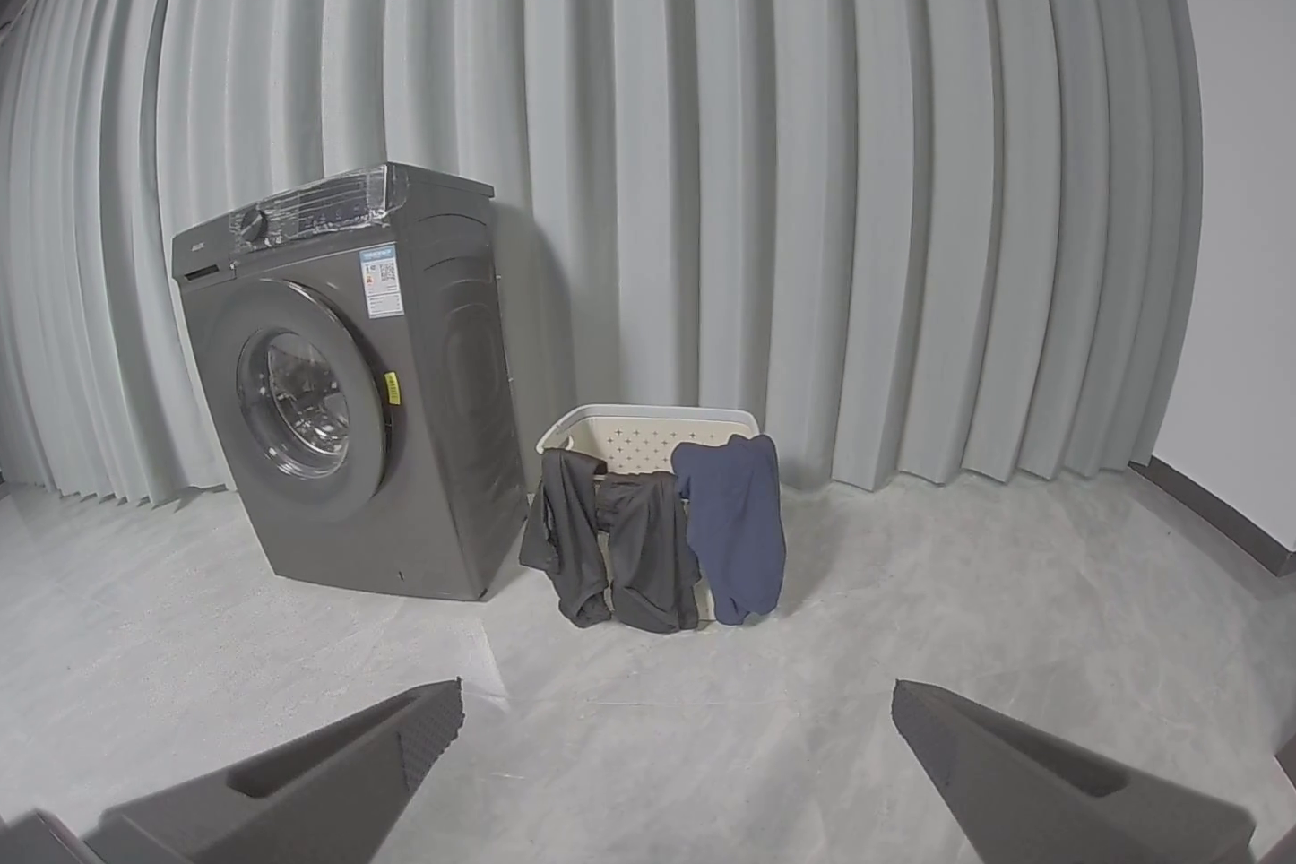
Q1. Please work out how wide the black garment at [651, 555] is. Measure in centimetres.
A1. 13.5 cm

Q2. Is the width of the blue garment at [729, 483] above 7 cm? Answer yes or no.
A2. yes

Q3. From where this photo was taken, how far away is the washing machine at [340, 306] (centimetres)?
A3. 66.0 cm

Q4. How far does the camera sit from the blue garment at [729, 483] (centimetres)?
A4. 72.2 cm

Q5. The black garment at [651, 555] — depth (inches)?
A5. 30.4 in

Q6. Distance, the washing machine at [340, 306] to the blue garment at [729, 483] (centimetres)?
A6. 70.5 cm

